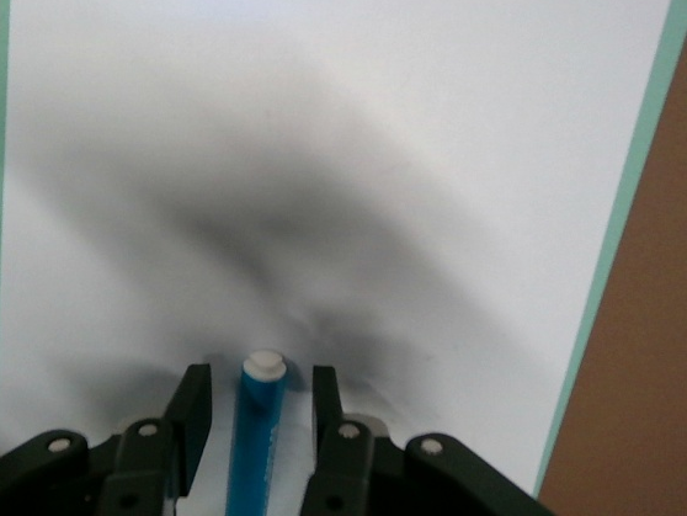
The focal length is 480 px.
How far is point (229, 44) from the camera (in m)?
0.155
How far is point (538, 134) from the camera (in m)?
0.160
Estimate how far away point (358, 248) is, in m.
0.167
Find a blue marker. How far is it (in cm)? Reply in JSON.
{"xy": [261, 389], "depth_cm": 16.1}
